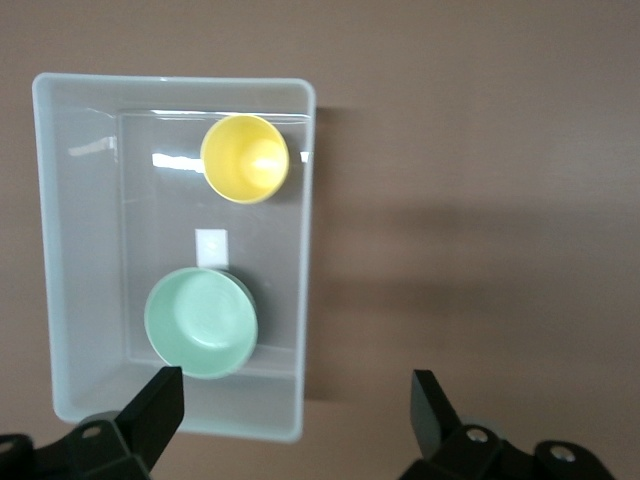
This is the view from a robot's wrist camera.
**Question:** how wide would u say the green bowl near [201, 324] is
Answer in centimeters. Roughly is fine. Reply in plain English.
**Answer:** The green bowl near [201, 324] measures 12 cm across.

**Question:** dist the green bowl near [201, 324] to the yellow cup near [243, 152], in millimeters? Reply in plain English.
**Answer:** The green bowl near [201, 324] and the yellow cup near [243, 152] sit about 203 mm from each other.

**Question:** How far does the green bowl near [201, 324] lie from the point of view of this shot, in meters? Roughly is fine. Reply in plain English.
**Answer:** Measured from the camera, the green bowl near [201, 324] is 0.45 m away.

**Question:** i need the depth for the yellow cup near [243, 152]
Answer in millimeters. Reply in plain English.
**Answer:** From the viewpoint of this photo, the yellow cup near [243, 152] is 416 mm away.

